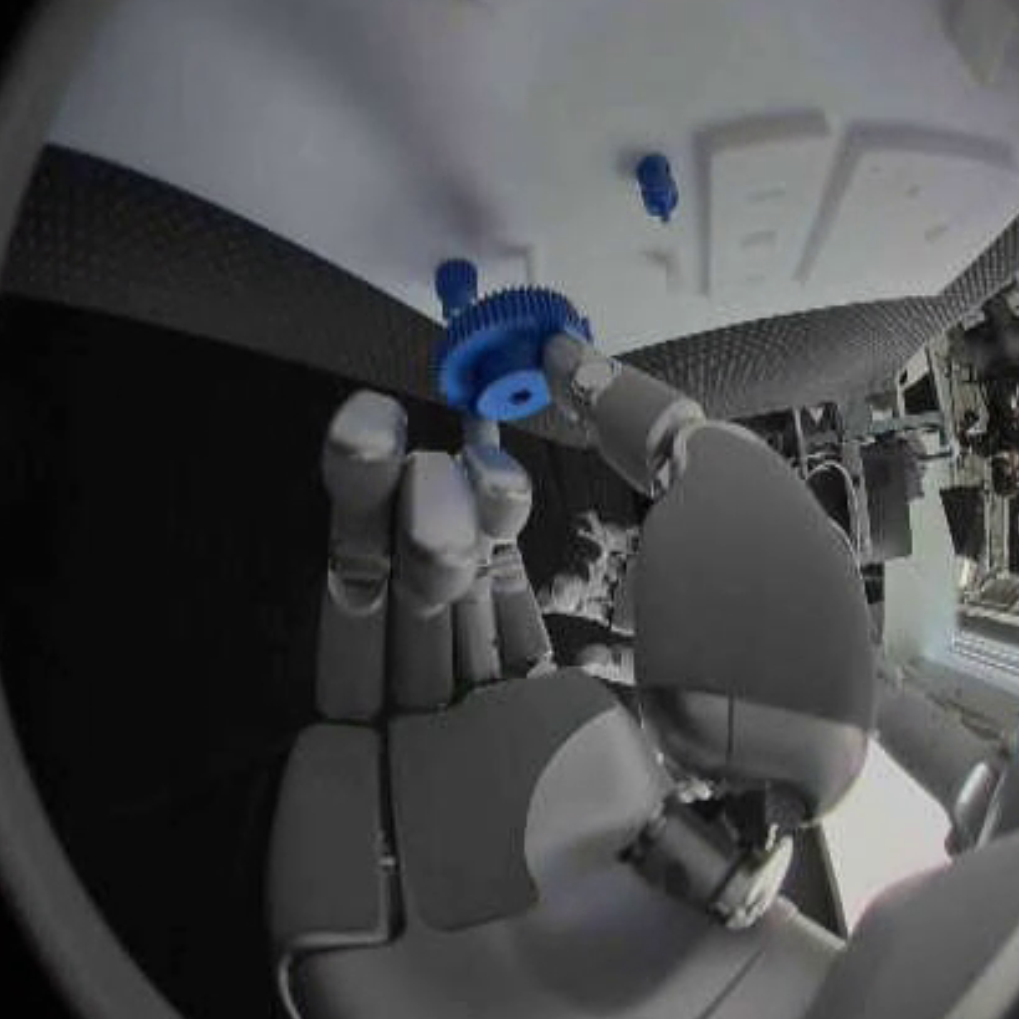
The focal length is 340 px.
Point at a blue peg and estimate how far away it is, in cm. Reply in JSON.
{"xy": [657, 185], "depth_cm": 10.1}
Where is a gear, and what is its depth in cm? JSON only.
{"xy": [505, 349], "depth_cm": 11.5}
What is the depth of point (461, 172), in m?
0.10
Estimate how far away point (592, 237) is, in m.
0.14
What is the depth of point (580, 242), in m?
0.15
